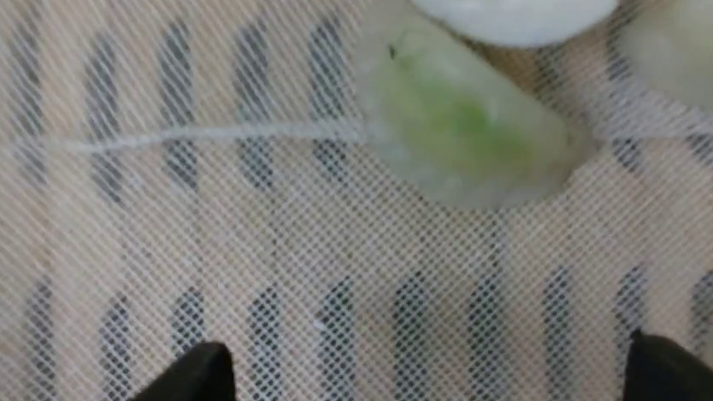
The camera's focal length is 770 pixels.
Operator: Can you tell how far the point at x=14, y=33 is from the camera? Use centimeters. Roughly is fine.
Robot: 13 centimeters, roughly.
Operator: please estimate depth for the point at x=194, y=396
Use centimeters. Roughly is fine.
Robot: I'd say 9 centimeters.
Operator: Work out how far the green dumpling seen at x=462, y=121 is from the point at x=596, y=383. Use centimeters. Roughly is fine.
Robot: It's about 5 centimeters.
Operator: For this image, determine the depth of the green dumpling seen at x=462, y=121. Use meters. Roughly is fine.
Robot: That's 0.12 meters.
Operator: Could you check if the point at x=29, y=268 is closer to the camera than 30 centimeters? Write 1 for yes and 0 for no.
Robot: 1
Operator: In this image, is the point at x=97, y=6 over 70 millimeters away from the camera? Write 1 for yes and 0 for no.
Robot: 1
